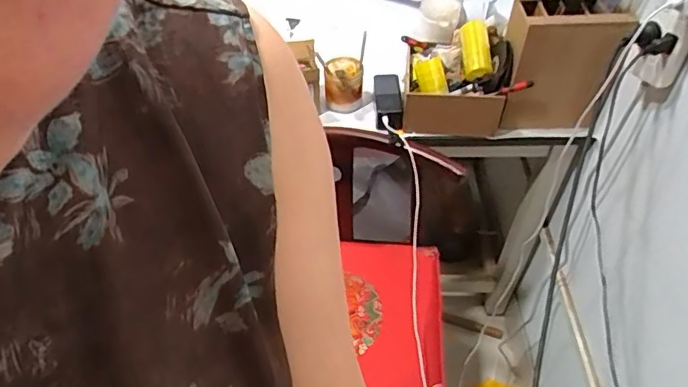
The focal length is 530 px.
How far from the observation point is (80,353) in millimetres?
199

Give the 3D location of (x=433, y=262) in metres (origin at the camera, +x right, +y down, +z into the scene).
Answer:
(0.203, 0.160, 1.235)

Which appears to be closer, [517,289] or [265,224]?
[265,224]

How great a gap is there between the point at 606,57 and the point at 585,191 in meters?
0.232

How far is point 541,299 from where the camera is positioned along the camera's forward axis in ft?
4.356

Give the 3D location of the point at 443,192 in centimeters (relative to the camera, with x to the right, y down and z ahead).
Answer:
(33.2, -0.1, 183.0)

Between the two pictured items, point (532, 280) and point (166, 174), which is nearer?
point (166, 174)

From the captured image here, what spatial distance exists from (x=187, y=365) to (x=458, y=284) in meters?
1.568

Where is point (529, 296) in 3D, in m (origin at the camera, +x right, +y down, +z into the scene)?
(0.479, 0.269, 1.407)

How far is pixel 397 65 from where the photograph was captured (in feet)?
3.893

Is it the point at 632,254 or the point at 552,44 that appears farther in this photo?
the point at 552,44

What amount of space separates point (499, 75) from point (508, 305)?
2.605ft

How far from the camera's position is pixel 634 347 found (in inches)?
37.98

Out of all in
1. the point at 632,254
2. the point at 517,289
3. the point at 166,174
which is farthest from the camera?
the point at 517,289

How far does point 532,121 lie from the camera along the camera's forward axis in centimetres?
108.5

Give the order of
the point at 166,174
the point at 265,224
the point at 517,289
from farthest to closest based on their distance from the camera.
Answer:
the point at 517,289 → the point at 265,224 → the point at 166,174

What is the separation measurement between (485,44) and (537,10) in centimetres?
11.4

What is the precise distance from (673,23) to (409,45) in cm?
50.0

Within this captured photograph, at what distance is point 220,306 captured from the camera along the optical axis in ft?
0.781

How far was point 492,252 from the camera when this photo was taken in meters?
1.700

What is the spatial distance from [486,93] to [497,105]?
4.1 centimetres

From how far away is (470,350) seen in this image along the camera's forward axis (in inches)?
58.82

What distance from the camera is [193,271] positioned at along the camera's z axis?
225mm
